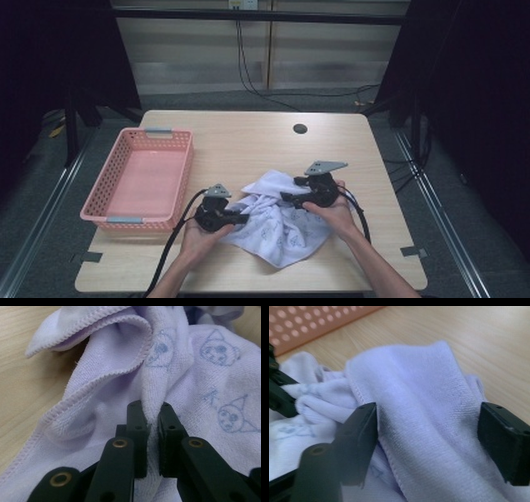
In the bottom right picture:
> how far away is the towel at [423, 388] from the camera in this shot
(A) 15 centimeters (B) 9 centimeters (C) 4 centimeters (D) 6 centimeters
A
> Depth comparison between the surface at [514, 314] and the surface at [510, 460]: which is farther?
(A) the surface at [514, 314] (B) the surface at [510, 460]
A
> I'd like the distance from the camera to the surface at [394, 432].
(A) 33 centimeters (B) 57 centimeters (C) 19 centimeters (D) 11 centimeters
D
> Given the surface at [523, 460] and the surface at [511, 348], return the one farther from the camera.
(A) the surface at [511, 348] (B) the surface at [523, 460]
A
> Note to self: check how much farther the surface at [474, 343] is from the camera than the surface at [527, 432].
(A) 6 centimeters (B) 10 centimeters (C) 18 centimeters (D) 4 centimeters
C
